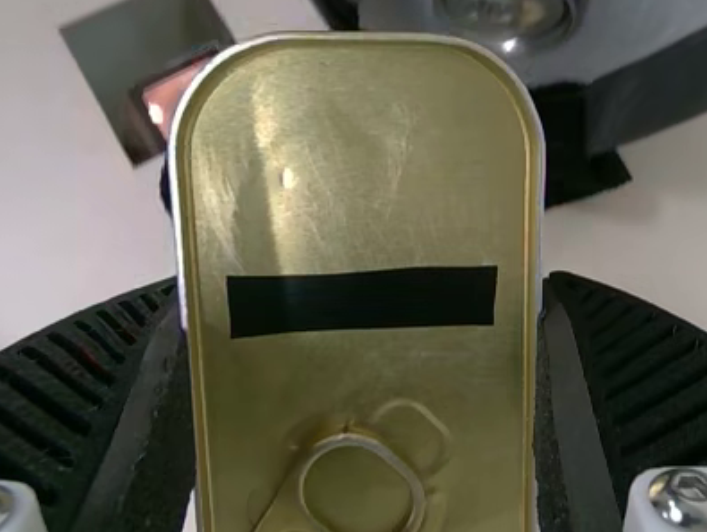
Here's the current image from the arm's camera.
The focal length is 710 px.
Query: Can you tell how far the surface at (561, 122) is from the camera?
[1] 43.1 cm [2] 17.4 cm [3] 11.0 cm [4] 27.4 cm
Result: 4
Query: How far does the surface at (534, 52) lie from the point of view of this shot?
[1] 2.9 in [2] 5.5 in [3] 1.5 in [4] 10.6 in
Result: 4
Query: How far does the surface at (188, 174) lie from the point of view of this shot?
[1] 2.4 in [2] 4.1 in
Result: 2
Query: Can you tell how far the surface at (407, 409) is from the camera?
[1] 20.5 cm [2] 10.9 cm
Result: 2
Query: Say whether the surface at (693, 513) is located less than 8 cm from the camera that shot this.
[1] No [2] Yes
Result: 2
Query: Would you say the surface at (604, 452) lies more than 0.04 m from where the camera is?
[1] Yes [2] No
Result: 1
